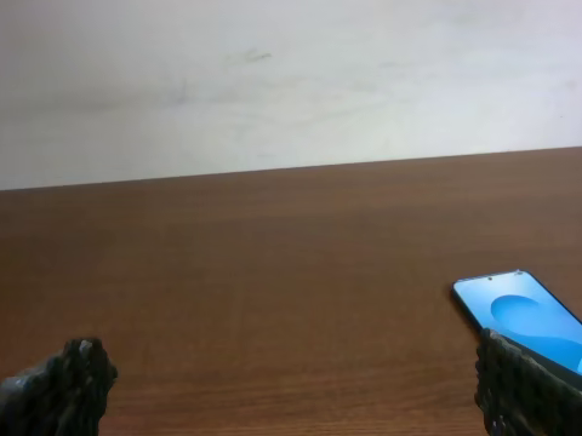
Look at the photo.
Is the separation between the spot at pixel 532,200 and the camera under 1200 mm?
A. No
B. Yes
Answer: B
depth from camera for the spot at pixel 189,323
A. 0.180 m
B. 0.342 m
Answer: B
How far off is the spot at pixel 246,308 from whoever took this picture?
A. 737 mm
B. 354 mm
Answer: B
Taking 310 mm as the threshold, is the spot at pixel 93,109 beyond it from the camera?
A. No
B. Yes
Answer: B
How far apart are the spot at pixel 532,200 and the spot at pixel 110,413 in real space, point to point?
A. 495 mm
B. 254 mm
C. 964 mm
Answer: A
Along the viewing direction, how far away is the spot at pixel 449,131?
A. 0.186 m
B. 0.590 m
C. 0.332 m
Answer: B
